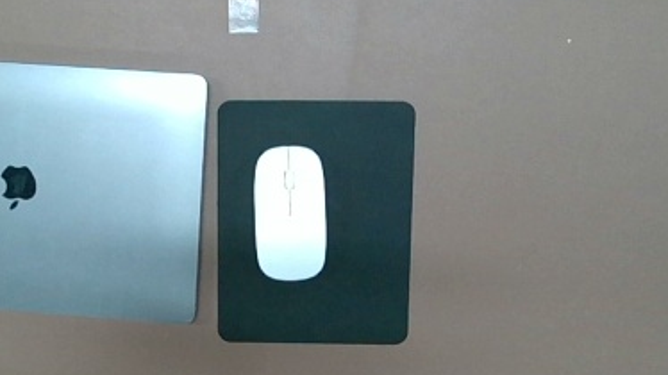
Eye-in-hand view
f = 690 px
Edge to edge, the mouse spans 58 mm.
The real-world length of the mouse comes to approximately 115 mm.
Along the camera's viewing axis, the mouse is 577 mm out.
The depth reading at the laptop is 581 mm.
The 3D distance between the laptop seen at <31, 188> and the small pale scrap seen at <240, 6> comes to 231 mm.
